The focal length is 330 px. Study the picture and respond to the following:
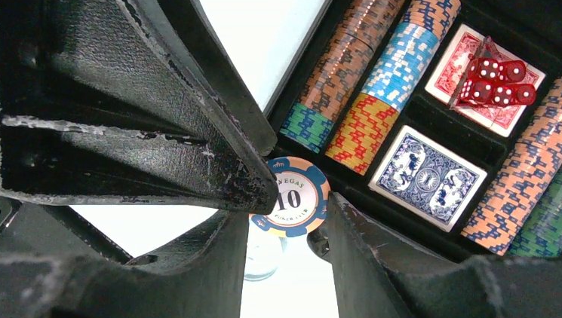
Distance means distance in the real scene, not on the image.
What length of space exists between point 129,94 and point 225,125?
2.8 cm

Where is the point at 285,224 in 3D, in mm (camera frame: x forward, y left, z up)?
(152, -2, -31)

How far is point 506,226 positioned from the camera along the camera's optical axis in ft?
0.91

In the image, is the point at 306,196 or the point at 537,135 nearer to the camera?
the point at 306,196

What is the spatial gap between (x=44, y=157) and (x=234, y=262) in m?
0.07

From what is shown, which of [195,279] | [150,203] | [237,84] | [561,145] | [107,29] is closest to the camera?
[195,279]

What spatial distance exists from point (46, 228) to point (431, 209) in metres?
0.37

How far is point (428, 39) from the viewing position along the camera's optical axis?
0.854ft

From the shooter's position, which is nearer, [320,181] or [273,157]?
[320,181]

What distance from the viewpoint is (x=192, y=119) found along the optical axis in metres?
0.10

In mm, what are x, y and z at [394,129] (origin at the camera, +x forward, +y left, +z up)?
(291, -103, 27)

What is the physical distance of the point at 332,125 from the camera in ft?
0.91

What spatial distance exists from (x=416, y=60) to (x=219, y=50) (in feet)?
0.62

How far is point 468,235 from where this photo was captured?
29.0cm

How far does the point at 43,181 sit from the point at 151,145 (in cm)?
3.1

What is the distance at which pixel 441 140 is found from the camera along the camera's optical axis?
0.30 meters

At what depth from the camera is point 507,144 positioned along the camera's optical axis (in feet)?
0.96

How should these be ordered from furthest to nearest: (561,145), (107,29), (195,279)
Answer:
(561,145)
(107,29)
(195,279)

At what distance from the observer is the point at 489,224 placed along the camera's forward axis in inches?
11.07

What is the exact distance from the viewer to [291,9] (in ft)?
0.99

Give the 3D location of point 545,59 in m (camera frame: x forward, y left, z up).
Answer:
(0.278, -0.233, 0.087)

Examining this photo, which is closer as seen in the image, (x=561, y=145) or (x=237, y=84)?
(x=237, y=84)

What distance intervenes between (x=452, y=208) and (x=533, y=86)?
122 millimetres
